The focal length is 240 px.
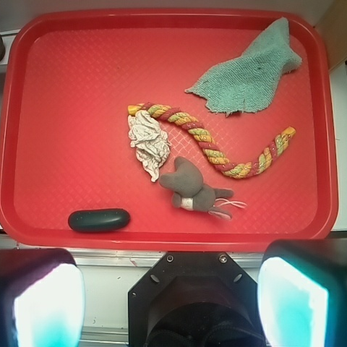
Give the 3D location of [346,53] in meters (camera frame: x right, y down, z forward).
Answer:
(0.201, -0.139, 0.265)

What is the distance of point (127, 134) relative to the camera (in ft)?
0.946

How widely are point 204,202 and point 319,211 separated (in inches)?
5.61

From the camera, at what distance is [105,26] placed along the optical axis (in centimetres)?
30.0

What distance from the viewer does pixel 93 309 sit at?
0.267m

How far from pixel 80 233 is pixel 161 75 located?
215 millimetres

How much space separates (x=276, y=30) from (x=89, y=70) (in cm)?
23.6

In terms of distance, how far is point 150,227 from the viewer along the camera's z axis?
278 mm

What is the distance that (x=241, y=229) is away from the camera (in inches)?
10.97

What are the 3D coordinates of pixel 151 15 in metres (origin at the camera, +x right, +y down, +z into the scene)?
(-0.027, -0.199, 0.292)

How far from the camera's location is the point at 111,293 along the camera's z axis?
10.62 inches

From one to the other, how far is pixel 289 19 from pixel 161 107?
0.205m

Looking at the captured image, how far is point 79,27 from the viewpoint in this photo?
0.299m

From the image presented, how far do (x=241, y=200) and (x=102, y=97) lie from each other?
21.1 cm

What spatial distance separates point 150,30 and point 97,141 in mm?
160

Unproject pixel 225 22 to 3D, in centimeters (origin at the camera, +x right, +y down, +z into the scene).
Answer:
(6.7, -19.2, 29.8)

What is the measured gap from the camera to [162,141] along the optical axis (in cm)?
26.2

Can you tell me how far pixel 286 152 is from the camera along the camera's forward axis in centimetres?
28.9
